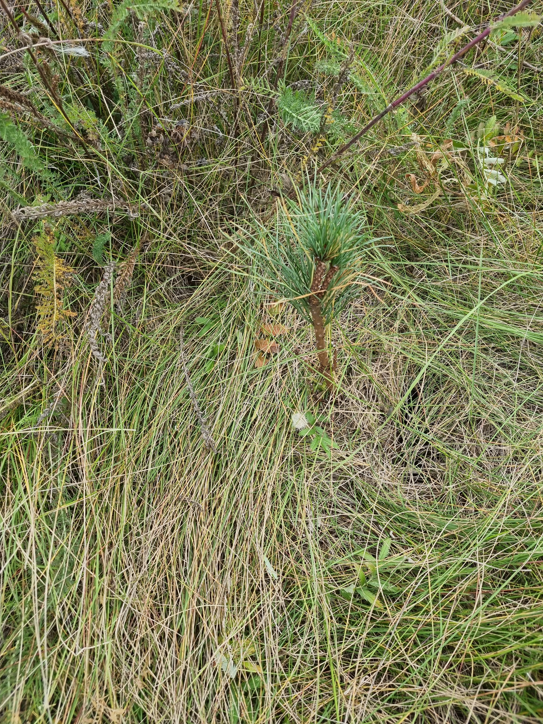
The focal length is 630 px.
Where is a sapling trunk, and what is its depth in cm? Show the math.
Pixel: (319, 317)
Edge pixels: (319, 259), (329, 389)
Span in the image = √((329 - 319)² + (389 - 259)²) = 130 px
True span ≈ 13.1 cm
Depth = focal length × true span / span in the image = 630 × 13.1 / 130 = 63.5 cm
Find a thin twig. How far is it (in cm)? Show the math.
Pixel: (195, 402)
Edge pixels: (182, 327), (213, 452)
Span in the image = √((213 - 182)² + (452 - 327)²) = 129 px
True span ≈ 14.1 cm
Depth = focal length × true span / span in the image = 630 × 14.1 / 129 = 68.9 cm
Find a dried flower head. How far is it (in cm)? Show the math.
Pixel: (98, 310)
Edge pixels: (92, 354), (110, 261)
Span in the image = √((110 - 92)² + (354 - 261)²) = 95 px
True span ≈ 10.4 cm
Depth = focal length × true span / span in the image = 630 × 10.4 / 95 = 69.0 cm
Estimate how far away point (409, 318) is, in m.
0.795
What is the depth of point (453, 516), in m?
0.672
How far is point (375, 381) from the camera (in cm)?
75.1
